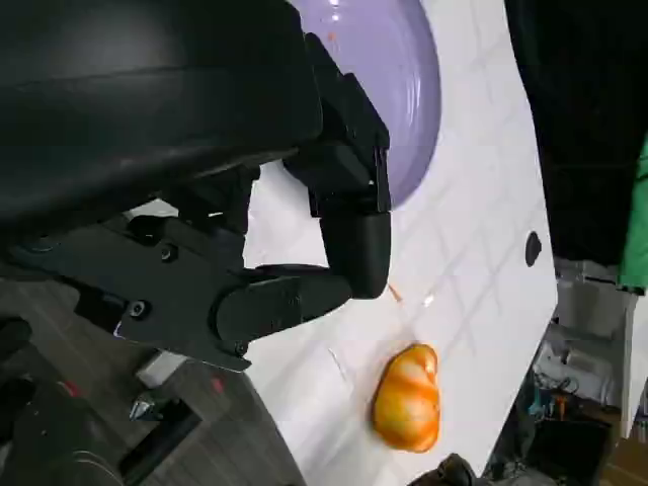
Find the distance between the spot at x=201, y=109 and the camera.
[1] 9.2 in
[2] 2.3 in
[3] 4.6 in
[2] 2.3 in
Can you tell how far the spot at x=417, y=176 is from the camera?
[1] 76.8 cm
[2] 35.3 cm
[2] 35.3 cm
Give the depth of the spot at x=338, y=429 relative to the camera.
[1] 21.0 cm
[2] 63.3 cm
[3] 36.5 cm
[3] 36.5 cm
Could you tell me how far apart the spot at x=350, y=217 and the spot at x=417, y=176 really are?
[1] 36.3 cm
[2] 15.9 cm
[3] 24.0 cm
[3] 24.0 cm
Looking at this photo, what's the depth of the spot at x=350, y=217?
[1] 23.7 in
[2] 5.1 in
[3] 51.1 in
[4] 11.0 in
[2] 5.1 in
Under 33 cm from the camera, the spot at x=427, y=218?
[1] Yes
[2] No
[2] No
